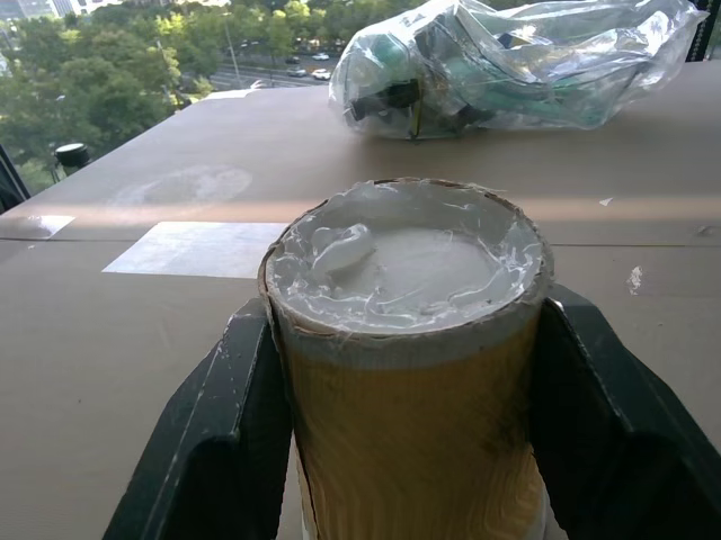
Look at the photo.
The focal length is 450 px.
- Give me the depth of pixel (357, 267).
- about 0.085 meters
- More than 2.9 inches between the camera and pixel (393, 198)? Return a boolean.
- true
